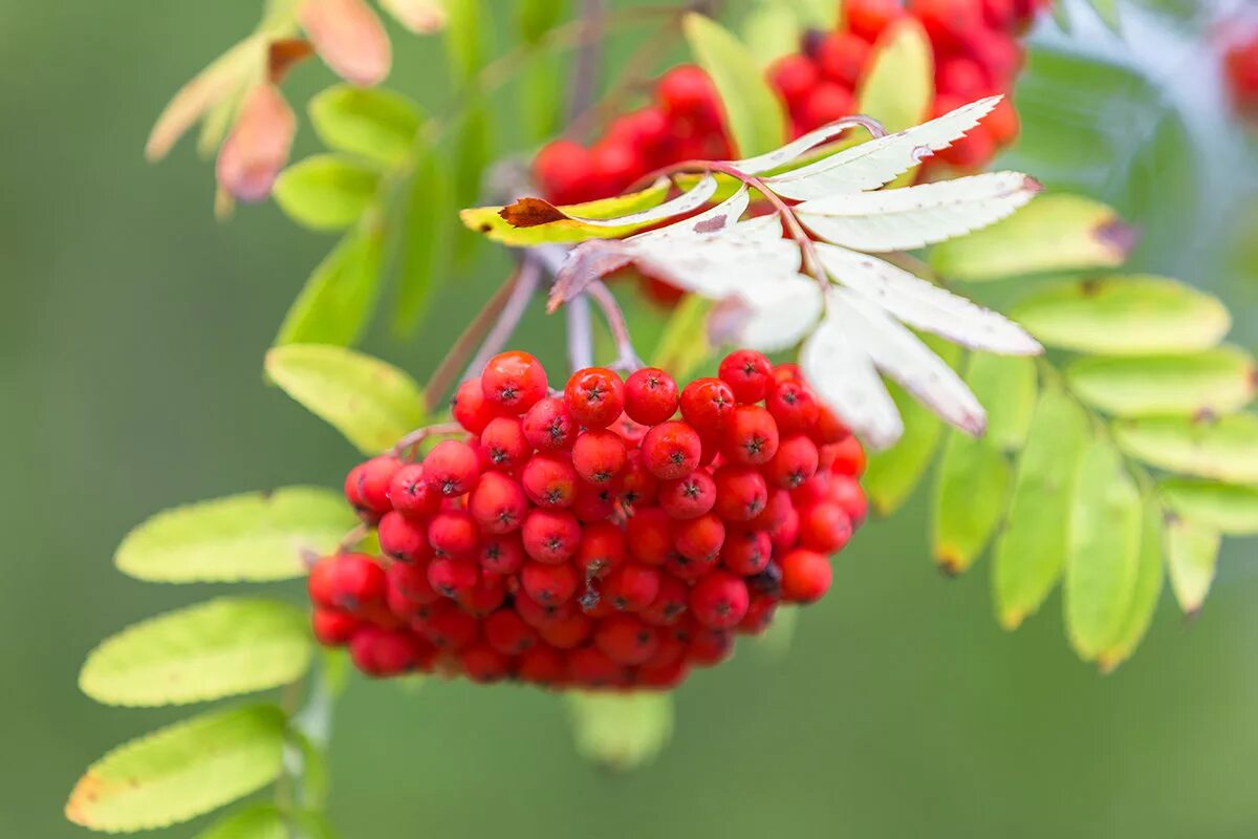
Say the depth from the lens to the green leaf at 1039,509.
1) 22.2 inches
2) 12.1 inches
2
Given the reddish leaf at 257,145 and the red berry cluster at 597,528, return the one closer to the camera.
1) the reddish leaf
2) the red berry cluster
2
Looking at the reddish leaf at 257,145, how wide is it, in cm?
1.1 centimeters
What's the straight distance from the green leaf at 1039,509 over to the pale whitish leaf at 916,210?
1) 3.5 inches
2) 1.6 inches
1
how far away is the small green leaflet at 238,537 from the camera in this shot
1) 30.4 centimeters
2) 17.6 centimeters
1
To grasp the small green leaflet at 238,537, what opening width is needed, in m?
0.014 meters
